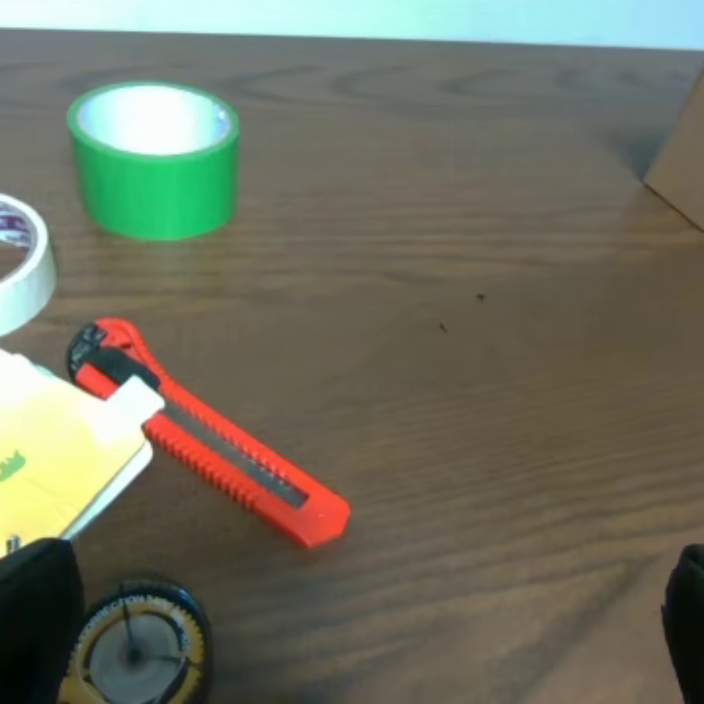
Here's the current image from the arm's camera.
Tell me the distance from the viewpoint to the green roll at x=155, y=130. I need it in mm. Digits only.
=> 384
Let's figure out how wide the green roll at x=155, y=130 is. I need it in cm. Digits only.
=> 8.5
